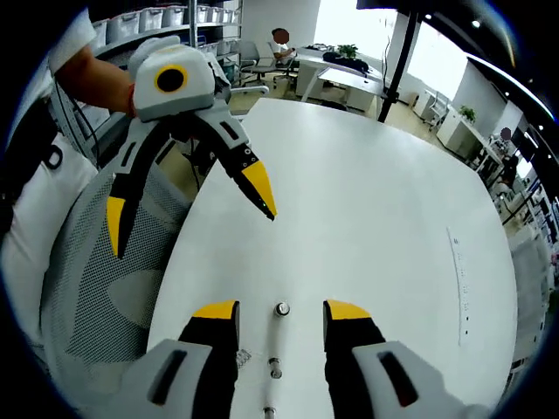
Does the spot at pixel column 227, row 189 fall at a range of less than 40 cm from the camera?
Yes
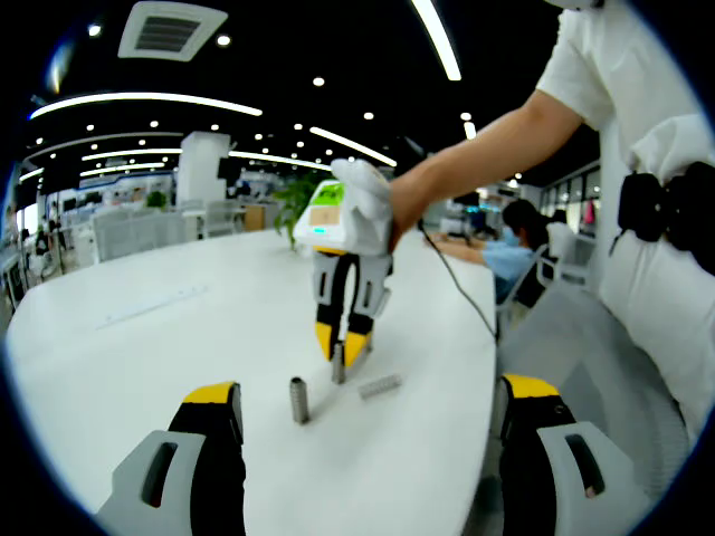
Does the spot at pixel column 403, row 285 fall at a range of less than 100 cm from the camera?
Yes
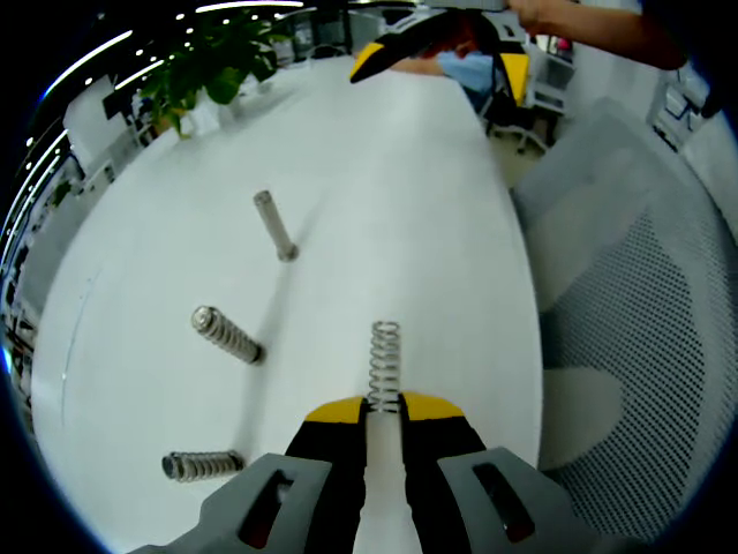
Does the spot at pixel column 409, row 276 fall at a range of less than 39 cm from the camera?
Yes
